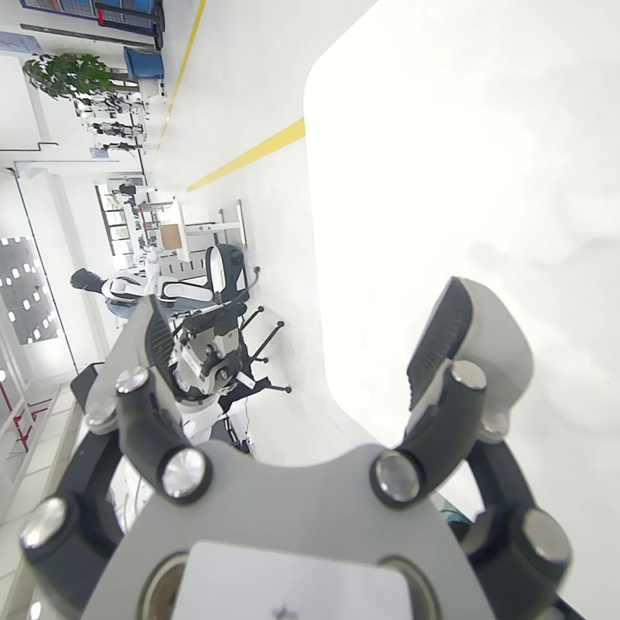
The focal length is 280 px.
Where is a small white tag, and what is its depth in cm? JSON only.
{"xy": [232, 585], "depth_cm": 4.5}
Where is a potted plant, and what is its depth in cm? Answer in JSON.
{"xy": [67, 74], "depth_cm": 416.0}
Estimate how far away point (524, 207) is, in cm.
22.4
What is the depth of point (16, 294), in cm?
534.2
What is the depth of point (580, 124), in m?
0.188
